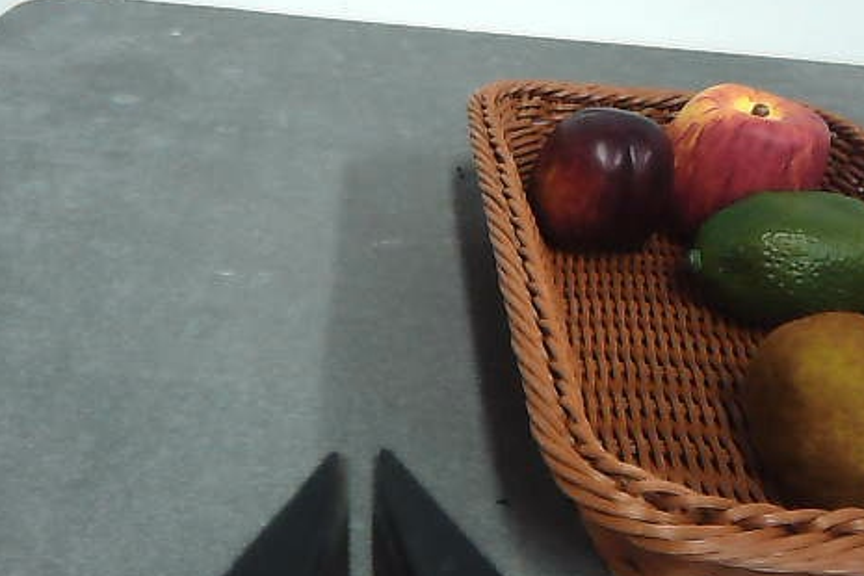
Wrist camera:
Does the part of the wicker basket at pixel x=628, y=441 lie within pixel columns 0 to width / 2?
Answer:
no
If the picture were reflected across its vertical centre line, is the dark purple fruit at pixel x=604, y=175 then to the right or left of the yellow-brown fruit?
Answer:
right
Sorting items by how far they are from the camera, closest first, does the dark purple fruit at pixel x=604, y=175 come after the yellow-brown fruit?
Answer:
yes
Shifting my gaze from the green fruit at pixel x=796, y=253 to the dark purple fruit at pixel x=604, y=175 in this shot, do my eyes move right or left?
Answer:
left
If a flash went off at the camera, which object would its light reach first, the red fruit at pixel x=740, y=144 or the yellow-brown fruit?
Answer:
the yellow-brown fruit
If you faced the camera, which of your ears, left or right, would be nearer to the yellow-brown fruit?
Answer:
left
